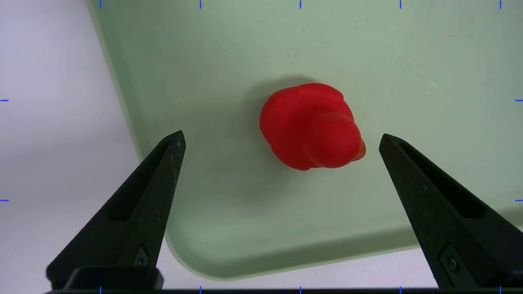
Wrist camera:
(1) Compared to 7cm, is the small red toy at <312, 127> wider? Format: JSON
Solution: {"estimate": false}
